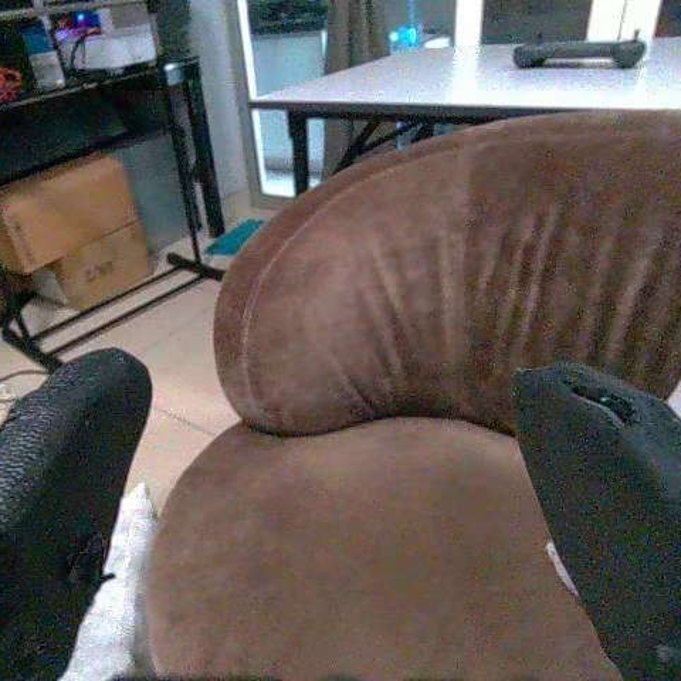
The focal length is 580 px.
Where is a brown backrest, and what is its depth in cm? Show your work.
Position in the image: (470, 256)
Edge pixels: (473, 129), (479, 424)
Span in pixels = sqrt((479 - 473)^2 + (424 - 129)^2) = 295 px
True span: about 37.2 cm
Depth = focal length * true span / span in pixels = 580 * 37.2 / 295 = 73.1 cm
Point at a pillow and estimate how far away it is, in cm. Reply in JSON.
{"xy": [109, 641], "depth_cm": 57.8}
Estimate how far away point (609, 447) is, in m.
0.071
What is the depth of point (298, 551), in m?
0.577
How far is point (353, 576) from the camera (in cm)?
54.4
